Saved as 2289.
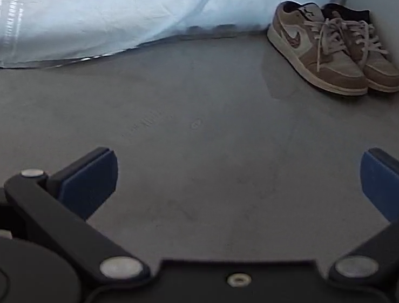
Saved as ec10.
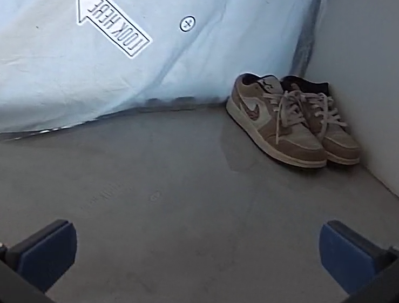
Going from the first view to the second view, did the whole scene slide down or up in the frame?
Down.
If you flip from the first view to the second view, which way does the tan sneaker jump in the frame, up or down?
Down.
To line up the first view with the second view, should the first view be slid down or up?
Down.
